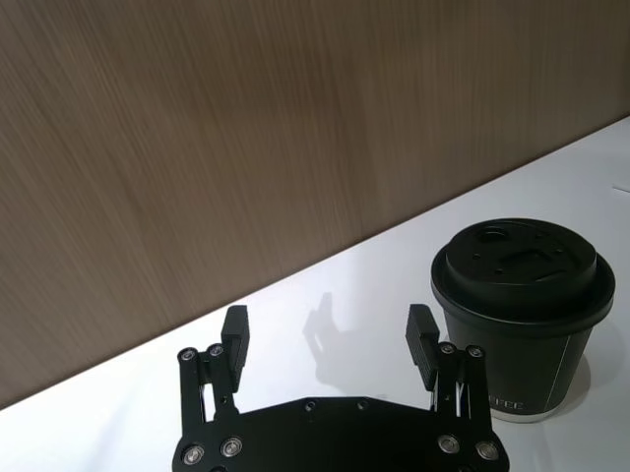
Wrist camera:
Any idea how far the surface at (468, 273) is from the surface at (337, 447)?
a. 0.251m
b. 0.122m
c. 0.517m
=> b
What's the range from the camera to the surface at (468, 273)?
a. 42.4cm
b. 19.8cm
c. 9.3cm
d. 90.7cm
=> b
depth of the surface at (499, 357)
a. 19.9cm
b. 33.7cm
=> a
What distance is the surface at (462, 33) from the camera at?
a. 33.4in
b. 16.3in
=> b
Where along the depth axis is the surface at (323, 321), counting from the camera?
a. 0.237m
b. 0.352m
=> b
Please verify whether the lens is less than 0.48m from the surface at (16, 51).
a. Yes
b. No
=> a
